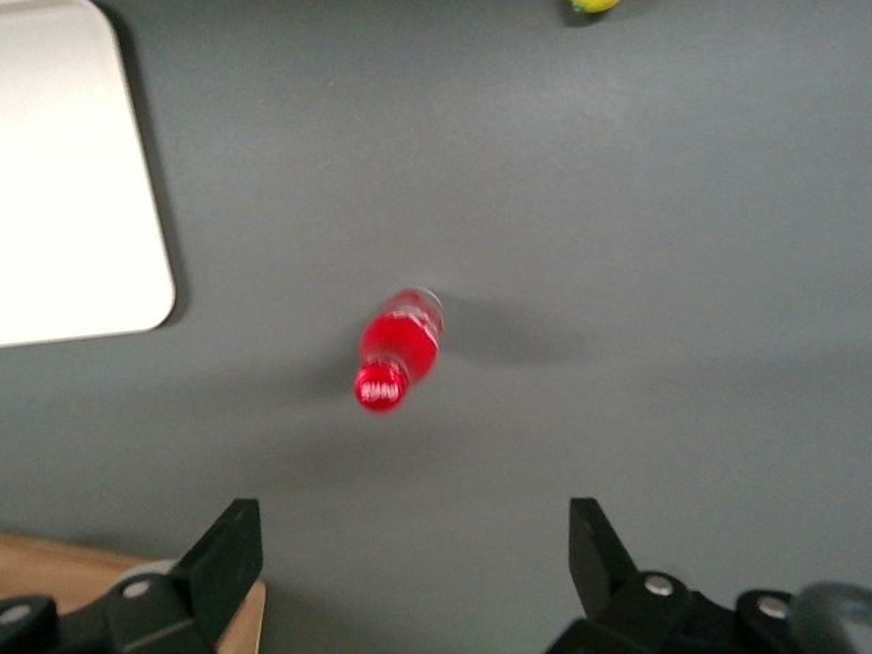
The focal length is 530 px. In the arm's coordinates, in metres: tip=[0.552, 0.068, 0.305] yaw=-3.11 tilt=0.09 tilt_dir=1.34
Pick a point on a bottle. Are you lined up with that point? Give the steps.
Bottle: pixel (395, 346)
Spot straight below the gripper: (434, 351)
Gap right in the image ≈ -0.021 m
Gap up in the image ≈ 0.011 m
Image right, in the arm's axes = (cos(yaw), sin(yaw)) = (cos(-3.11), sin(-3.11)) = (-1.000, -0.032)
Image up, in the arm's axes = (-sin(yaw), cos(yaw)) = (0.032, -1.000)
Move = gap right × image right + gap up × image up = -0.021 × (-1.000, -0.032) + 0.011 × (0.032, -1.000) = (0.021, -0.010) m
Target = tip + move = (0.552, 0.068) + (0.021, -0.010) = (0.573, 0.058) m
Distance to move = √(0.021² + (-0.010)²) = 0.023 m
Lined up (within 0.02 m)? 0.023 ≥ 0.02, so no
